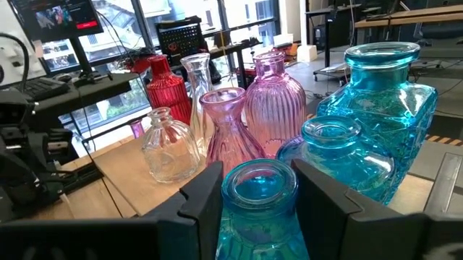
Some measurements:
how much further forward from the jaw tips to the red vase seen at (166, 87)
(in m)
0.258 meters

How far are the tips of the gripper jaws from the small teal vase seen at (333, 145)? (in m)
0.050 meters

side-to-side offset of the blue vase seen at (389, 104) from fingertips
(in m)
right 0.093 meters

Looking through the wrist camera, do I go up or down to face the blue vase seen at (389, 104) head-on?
up

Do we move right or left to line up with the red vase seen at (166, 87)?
left

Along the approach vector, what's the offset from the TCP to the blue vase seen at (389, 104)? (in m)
0.058 meters

